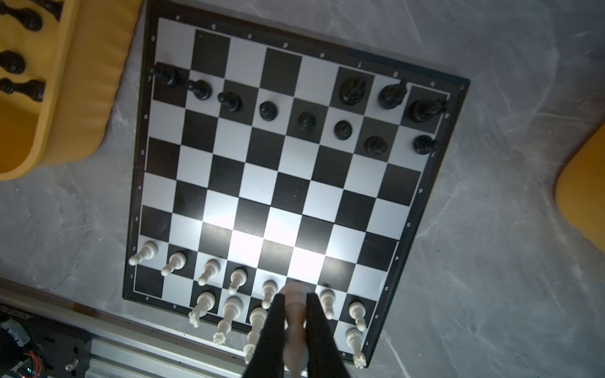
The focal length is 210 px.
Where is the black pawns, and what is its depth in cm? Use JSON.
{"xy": [268, 110], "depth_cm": 18.5}
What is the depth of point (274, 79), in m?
0.185
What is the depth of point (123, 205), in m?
0.234
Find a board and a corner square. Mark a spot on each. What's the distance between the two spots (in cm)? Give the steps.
Board: at (291, 193), depth ≈ 20.2 cm
Corner square: at (148, 281), depth ≈ 22.9 cm
Offset across the image ≈ 17.9 cm
Depth offset = 22.9 - 20.2 = 2.7 cm
Total distance = √(offset across the image² + depth offset²) = √(17.9² + 2.7²) = 18.1 cm
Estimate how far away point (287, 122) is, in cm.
19.1
